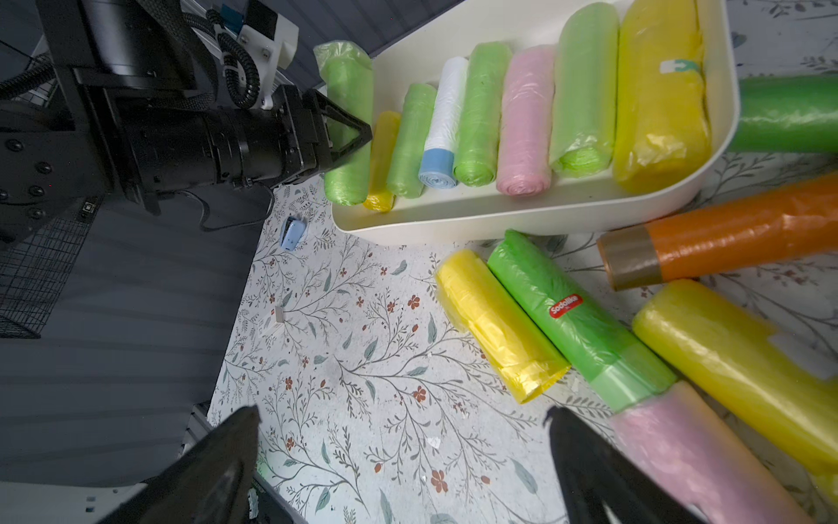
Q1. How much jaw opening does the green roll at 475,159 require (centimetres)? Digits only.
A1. 4.1

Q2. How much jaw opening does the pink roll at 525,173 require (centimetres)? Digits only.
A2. 4.6

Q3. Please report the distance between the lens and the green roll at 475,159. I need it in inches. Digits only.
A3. 11.9

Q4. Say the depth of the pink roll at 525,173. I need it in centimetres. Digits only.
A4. 26.9

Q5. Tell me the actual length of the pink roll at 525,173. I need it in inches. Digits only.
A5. 5.5

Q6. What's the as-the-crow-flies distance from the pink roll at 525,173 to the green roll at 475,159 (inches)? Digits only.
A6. 2.2

